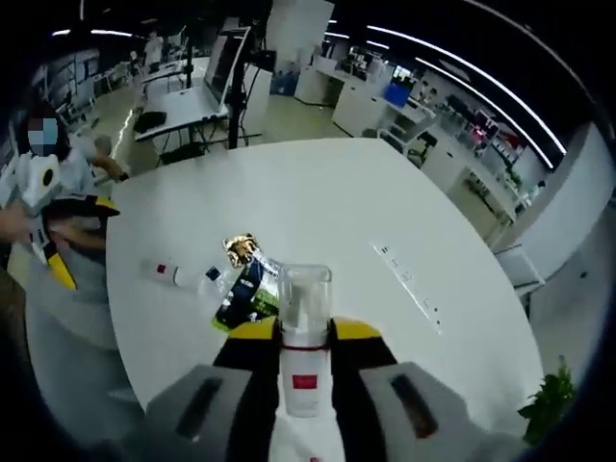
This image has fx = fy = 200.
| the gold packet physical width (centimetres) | 6.3 |
